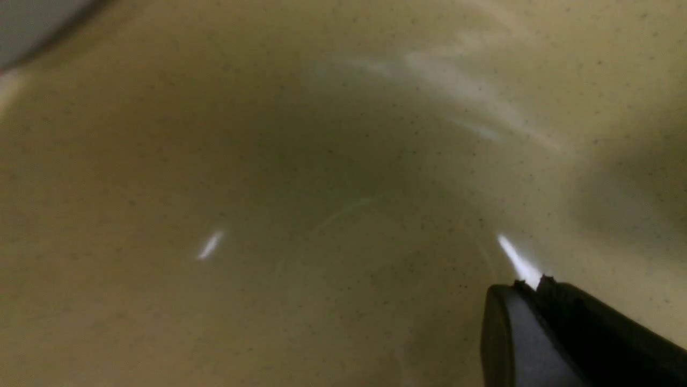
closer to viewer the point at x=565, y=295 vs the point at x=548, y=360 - the point at x=548, y=360
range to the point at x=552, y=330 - 9.4 cm
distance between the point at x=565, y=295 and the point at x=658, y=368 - 2.6 cm
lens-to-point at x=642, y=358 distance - 8.6 cm
